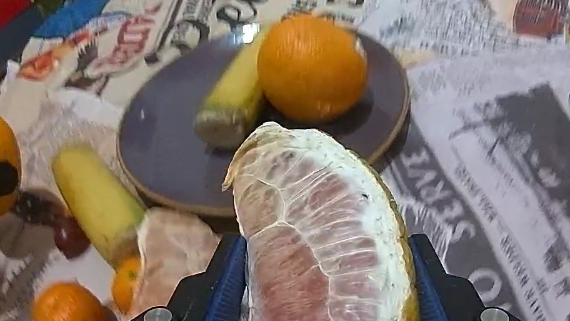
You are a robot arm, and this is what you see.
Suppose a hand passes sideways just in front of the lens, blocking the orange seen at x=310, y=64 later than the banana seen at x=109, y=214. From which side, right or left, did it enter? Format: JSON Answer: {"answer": "left"}
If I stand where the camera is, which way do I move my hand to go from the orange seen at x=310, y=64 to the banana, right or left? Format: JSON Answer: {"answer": "left"}
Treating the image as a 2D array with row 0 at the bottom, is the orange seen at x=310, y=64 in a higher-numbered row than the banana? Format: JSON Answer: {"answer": "yes"}
